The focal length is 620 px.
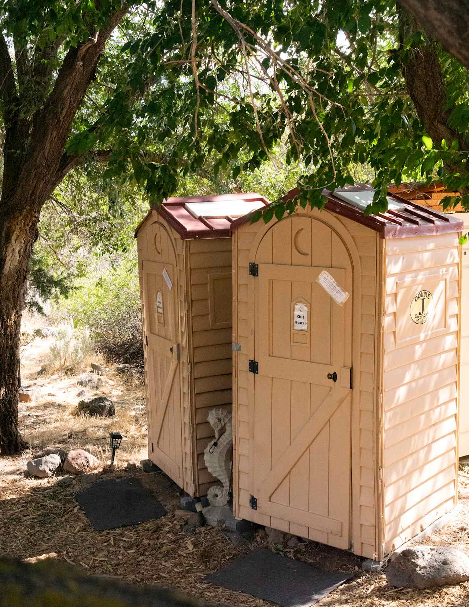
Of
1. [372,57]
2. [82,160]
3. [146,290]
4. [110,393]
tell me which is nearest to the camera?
[372,57]

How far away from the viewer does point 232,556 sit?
4.53 meters

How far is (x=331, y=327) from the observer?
416cm

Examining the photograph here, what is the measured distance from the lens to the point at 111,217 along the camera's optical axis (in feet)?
31.6

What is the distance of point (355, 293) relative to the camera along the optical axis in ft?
13.2

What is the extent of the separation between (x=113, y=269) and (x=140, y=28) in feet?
21.0

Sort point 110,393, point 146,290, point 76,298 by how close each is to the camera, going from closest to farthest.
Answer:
point 146,290 < point 110,393 < point 76,298

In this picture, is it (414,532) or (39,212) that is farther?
(39,212)

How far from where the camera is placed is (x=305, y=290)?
426cm

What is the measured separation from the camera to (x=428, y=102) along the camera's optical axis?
4836mm

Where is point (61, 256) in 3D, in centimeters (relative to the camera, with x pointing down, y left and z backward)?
(-83, 307, -1102)

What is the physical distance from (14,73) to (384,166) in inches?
208

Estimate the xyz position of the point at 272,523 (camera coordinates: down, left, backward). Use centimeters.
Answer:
(164, -28, -464)

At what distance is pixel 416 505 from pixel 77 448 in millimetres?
3921

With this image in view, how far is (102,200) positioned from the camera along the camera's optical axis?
977 centimetres

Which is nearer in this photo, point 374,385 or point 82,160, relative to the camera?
point 374,385

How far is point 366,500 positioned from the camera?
4.10 meters

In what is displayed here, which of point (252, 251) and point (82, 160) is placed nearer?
point (252, 251)

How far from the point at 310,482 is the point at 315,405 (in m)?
0.56

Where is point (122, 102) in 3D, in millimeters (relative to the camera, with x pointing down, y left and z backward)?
(-1374, 761, -4250)

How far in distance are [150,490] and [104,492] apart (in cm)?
42

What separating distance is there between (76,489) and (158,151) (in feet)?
11.9

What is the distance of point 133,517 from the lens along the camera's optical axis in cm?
527
